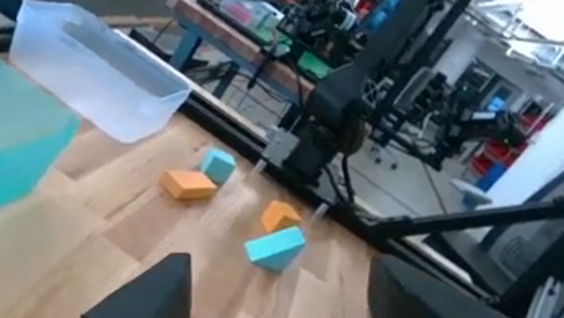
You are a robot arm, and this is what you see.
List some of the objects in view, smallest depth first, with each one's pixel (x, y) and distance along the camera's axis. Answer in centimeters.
blue block: [274, 251]; 51.9 cm
orange block: [183, 185]; 53.7 cm
clear plastic bin: [98, 72]; 54.9 cm
orange block: [279, 216]; 58.6 cm
blue block: [217, 165]; 61.6 cm

